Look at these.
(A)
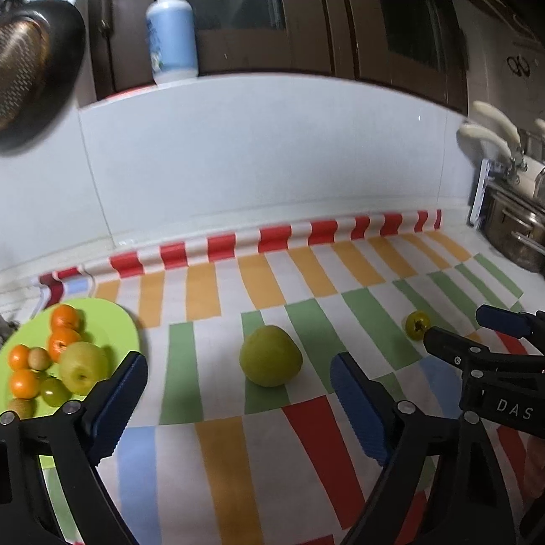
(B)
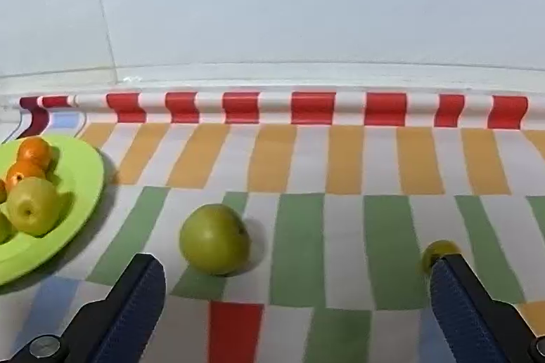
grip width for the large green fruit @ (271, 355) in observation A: 0.05m
